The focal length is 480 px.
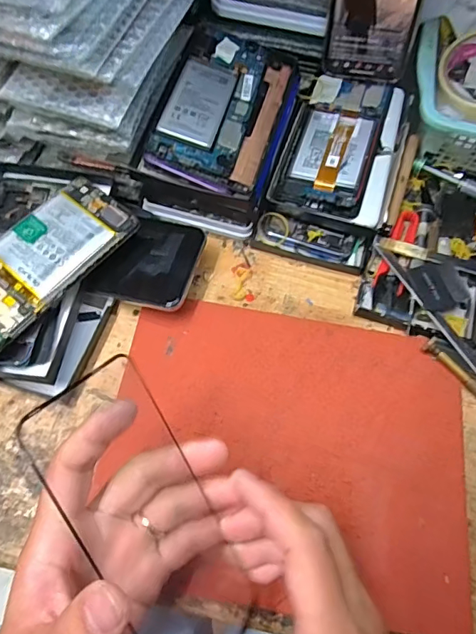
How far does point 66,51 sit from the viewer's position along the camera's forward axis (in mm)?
293

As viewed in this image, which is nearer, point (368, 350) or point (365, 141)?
point (368, 350)

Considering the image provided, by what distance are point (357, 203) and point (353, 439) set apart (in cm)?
19.3

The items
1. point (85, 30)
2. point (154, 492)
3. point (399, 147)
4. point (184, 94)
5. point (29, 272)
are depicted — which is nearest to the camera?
point (154, 492)

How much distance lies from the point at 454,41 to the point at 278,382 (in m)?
0.355

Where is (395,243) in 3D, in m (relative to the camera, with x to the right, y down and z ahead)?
(0.131, -0.061, 0.394)

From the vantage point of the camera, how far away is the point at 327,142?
16.47 inches

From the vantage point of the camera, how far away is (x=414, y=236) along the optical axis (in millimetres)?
410

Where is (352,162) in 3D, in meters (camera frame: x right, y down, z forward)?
(0.098, -0.132, 0.406)

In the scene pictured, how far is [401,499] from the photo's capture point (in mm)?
324

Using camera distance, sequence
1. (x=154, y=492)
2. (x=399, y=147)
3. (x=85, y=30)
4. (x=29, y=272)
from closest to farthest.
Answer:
(x=154, y=492)
(x=85, y=30)
(x=29, y=272)
(x=399, y=147)

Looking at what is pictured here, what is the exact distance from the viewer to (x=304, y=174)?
1.342 ft

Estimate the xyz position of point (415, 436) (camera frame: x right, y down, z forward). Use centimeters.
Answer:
(12.8, 8.7, 34.5)

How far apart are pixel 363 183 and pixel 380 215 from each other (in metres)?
0.035

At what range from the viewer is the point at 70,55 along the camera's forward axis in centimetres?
29.3

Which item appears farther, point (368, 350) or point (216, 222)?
point (216, 222)

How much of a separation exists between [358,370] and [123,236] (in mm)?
205

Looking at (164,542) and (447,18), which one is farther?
(447,18)

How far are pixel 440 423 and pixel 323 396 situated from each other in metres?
0.087

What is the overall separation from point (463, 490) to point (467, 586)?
6.0 centimetres

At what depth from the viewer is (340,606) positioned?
0.196 metres

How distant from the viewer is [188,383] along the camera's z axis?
355 mm

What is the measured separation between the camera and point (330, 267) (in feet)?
1.337
